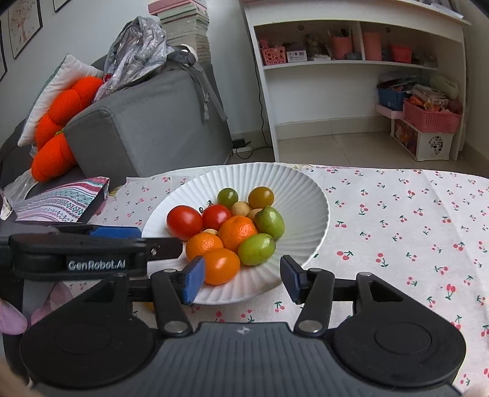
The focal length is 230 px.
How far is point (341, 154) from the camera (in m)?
1.035
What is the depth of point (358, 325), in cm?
5.2
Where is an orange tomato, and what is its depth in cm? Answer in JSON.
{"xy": [223, 264], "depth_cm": 18.4}
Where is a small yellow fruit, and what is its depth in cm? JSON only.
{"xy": [241, 208], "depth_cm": 26.9}
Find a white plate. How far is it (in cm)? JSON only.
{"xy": [303, 205], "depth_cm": 24.8}
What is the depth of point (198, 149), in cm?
76.8
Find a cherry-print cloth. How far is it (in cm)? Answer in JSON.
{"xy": [415, 228], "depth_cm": 21.8}
